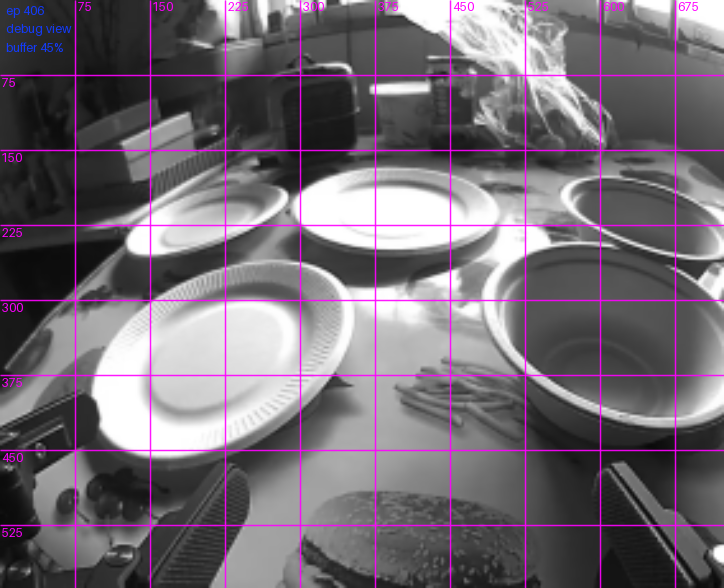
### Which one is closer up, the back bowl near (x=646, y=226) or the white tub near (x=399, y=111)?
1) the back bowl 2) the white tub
1

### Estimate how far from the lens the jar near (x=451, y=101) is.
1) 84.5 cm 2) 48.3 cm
2

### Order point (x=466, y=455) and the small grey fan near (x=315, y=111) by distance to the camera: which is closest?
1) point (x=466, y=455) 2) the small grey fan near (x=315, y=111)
1

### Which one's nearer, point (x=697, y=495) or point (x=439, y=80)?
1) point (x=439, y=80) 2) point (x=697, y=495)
2

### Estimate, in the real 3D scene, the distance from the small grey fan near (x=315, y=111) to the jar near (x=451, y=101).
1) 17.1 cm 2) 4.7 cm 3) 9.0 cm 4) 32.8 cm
1

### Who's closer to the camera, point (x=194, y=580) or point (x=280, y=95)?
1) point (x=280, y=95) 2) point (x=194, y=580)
2

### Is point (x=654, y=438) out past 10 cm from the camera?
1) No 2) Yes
2

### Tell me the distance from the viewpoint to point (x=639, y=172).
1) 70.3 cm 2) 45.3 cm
2

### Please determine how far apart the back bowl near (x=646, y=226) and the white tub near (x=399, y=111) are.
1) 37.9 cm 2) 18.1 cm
1

